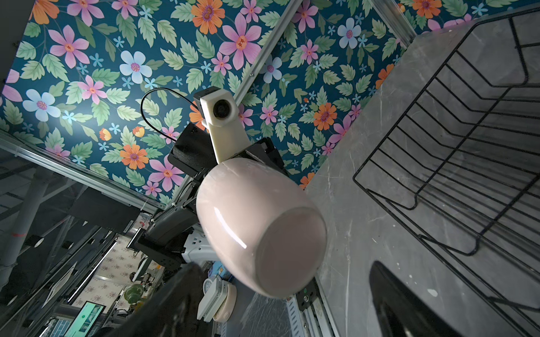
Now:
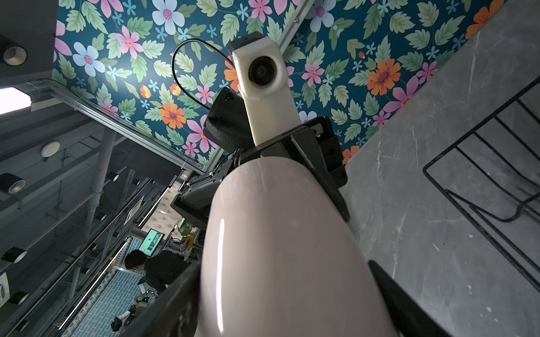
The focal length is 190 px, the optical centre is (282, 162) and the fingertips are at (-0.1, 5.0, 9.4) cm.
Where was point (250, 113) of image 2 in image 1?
[213, 137]
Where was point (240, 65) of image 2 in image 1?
[207, 105]
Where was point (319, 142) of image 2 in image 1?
[267, 153]
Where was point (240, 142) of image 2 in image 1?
[205, 162]
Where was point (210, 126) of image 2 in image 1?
[178, 152]
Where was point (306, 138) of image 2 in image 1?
[256, 150]
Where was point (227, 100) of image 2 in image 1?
[192, 132]
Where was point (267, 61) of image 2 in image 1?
[224, 102]
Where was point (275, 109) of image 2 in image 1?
[232, 134]
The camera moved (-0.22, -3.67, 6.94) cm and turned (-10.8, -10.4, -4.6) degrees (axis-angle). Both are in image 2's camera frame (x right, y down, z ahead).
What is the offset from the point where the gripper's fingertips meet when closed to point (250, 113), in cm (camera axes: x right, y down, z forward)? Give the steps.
In image 1: (213, 137)
Lens distortion: small
Without the rotation = (213, 137) rotated by (10.8, 10.4, 4.6) degrees = (251, 97)
Shift in y = 97 - 113 = -16 px
Pixels from centre = 97 - 162 = -65 px
Depth = (focal length * move down - pixels from centre * move ahead) / shift = (190 * (-3.67) - (-65) * 6.94) / (-16) = (-697.3 - (-451.1)) / (-16) = -246.2 / (-16) = 15.4 cm
Right of the camera: about -2.7 cm
Down from the camera: about -3.8 cm
From the fingertips = (right, down, depth) - fingertips = (-2.7, -3.8, 15.4) - (-0.1, 5.0, 9.4) = (-2.6, -8.8, 6.0) cm
Between the fingers? no
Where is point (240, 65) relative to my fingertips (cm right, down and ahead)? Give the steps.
In image 1: (207, 105)
Lens distortion: small
Without the rotation = (207, 105) rotated by (10.8, 10.4, 4.6) degrees = (247, 63)
Shift in x = 247 - 240 = 7 px, too small to triangulate
Estimated depth: about 13.4 cm
Right of the camera: about -3.0 cm
Down from the camera: about -6.5 cm
From the fingertips = (right, down, depth) - fingertips = (-3.0, -6.5, 13.4) - (-0.1, 5.0, 9.4) = (-2.9, -11.5, 4.0) cm
Between the fingers? no
